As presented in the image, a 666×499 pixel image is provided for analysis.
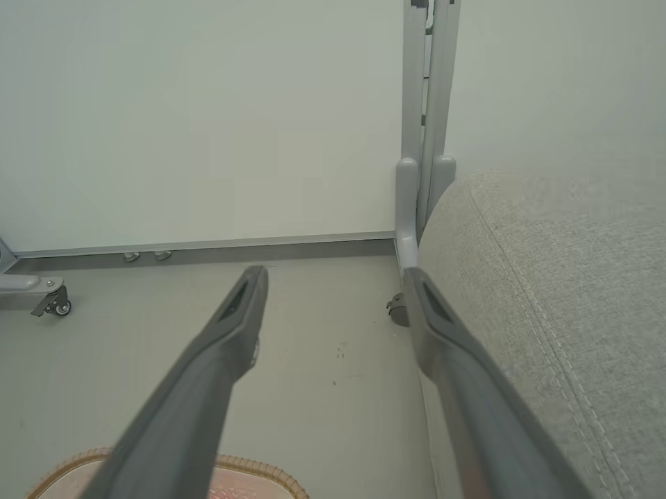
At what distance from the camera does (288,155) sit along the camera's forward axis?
66.8 cm

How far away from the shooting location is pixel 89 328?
718 millimetres

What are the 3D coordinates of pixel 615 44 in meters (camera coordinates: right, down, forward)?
(0.440, -0.320, 0.537)

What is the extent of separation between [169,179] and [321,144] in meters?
0.33

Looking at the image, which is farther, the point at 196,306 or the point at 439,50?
the point at 196,306

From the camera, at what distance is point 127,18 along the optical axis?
54.7 centimetres

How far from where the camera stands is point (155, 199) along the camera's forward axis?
2.417 ft

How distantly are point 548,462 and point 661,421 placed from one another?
146 millimetres

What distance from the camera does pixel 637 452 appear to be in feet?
0.45

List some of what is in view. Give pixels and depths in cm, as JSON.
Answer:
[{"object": "upright post", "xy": [427, 138], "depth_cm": 63.9}]

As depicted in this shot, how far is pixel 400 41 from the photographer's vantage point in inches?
21.93

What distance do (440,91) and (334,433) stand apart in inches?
22.98

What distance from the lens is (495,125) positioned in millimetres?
621

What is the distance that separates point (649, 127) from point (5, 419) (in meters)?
1.27

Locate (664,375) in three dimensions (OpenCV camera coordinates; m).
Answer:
(0.156, 0.059, 0.152)

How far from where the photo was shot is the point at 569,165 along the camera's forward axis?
315 millimetres

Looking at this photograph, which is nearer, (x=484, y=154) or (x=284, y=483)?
(x=284, y=483)

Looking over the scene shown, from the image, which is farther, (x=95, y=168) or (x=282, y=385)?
(x=95, y=168)
